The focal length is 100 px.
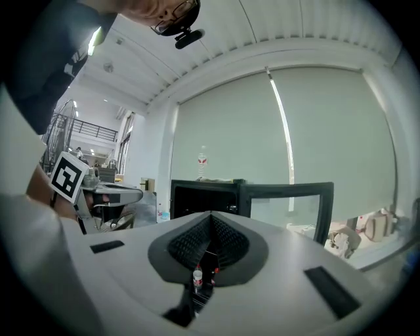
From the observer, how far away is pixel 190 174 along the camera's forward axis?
148.2 centimetres

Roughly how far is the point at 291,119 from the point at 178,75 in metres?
2.186

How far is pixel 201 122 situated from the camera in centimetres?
152.0

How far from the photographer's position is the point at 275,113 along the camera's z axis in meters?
0.949

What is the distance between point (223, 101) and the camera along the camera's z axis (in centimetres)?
135.1

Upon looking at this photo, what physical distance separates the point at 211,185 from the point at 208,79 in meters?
1.879

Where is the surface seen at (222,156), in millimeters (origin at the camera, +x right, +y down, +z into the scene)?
(133, -103, 1240)

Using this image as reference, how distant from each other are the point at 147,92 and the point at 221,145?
2.466 meters

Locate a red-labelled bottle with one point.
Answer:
(196, 279)

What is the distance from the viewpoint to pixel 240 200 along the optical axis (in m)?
0.286

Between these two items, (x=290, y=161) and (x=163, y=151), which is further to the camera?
(x=163, y=151)

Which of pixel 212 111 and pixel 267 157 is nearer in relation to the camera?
pixel 267 157

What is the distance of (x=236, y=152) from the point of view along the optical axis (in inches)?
45.22

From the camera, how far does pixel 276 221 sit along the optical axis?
0.285 m

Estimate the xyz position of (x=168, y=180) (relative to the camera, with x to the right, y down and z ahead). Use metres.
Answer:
(-0.801, 0.289, 1.720)

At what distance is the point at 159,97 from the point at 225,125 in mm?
2039

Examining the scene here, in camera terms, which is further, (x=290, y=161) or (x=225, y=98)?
(x=225, y=98)

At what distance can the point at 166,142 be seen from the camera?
1.753 metres
